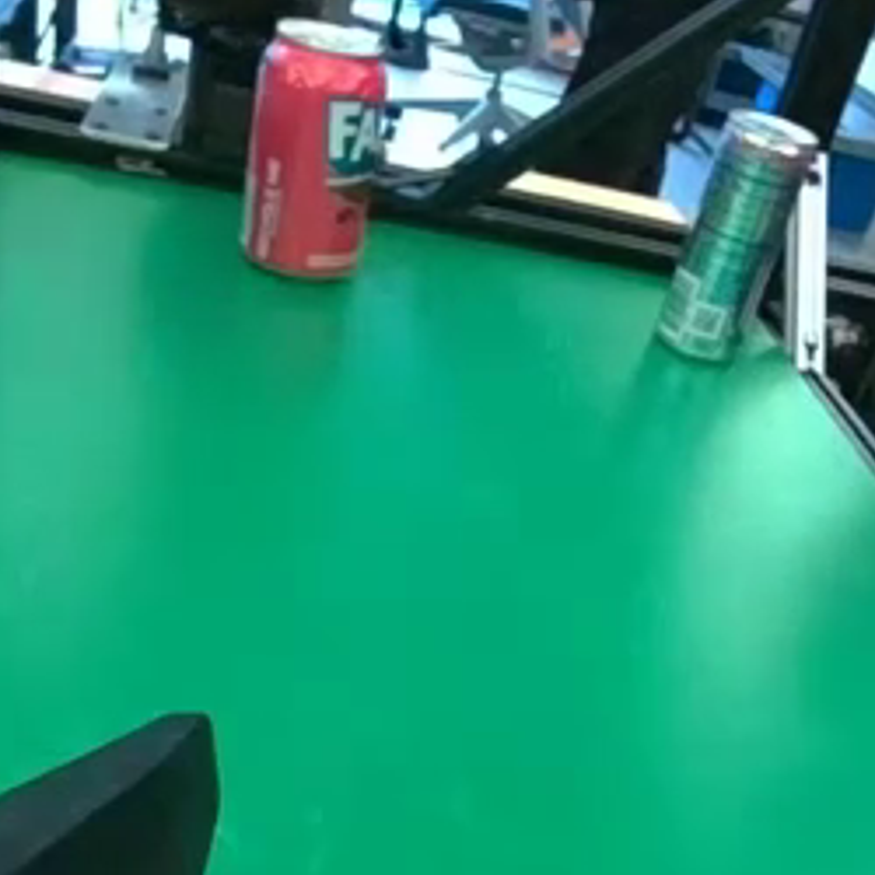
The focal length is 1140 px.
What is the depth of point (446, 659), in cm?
40.2
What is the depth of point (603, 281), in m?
0.751
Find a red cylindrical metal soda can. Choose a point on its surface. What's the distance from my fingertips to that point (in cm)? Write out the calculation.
Where the fingertips would meet: pixel (634, 764), depth ≈ 11.0 cm
Red cylindrical metal soda can: pixel (320, 99), depth ≈ 56.7 cm
Forward = object depth − fingertip depth = 56.7 − 11.0 = 45.7 cm
Right of the fingertips ≈ -11.5 cm
Down from the fingertips ≈ -25.3 cm
Straight-line distance = √(forward² + right² + down²) = √(45.7² + (-11.5)² + (-25.3)²) = 53.5 cm
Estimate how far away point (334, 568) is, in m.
0.427
